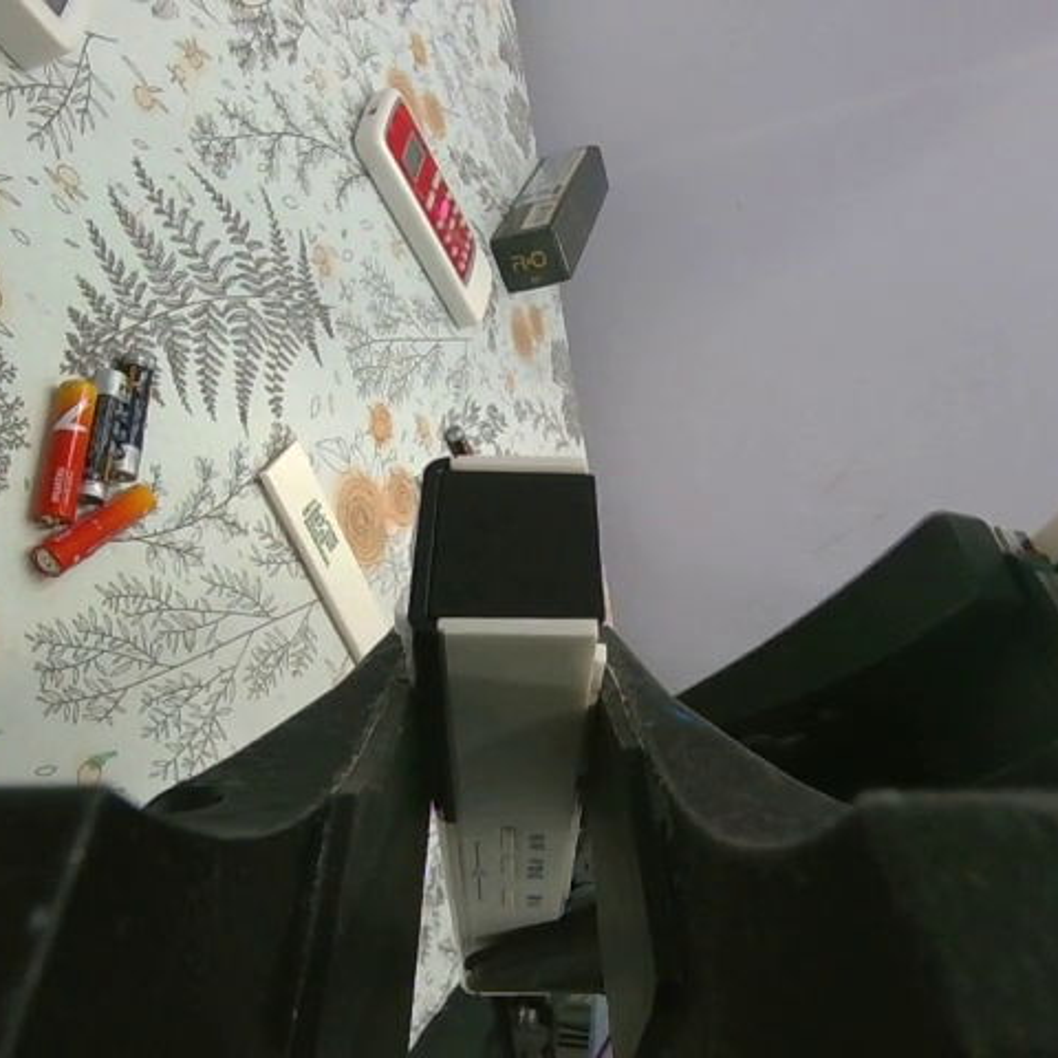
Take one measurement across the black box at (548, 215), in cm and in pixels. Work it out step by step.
Actual size ≈ 6.3 cm
Edge pixels: (518, 196), (586, 240)
Size in the image = √((586 - 518)² + (240 - 196)²) = 81 px
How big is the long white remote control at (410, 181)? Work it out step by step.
Actual size ≈ 13.3 cm
Edge pixels: (368, 102), (482, 316)
Size in the image = √((482 - 368)² + (316 - 102)²) = 242 px
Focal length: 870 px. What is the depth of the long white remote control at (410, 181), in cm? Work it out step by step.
Depth = focal length · actual size / size in the image = 870 · 13.3 / 242 = 47.8 cm
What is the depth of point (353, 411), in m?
0.408
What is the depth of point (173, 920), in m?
0.043
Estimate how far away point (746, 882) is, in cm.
4.7
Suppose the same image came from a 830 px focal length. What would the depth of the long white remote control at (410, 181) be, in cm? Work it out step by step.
Depth = focal length · actual size / size in the image = 830 · 13.3 / 242 = 45.6 cm
